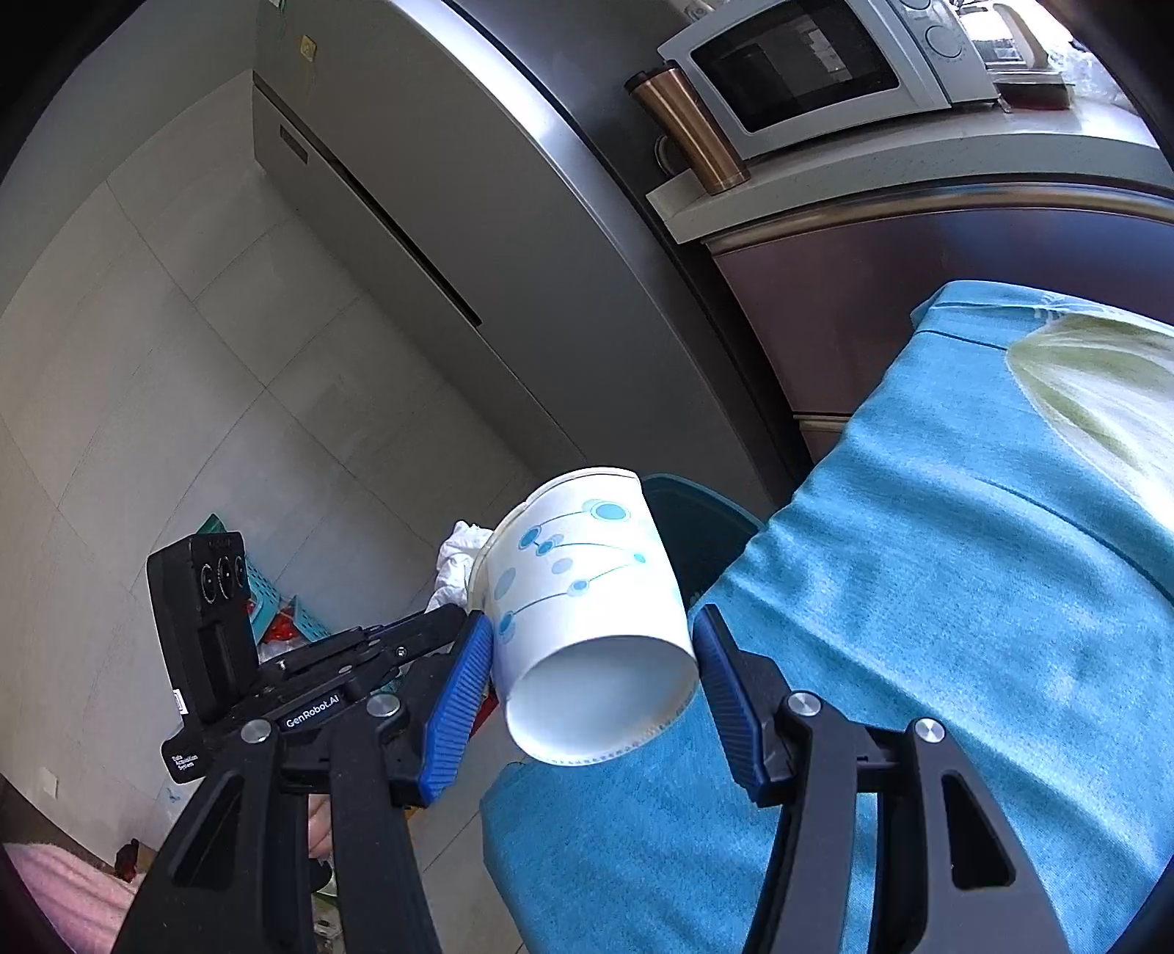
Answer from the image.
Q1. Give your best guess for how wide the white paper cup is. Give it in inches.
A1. 1.9 inches

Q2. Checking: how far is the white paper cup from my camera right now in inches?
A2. 4.3 inches

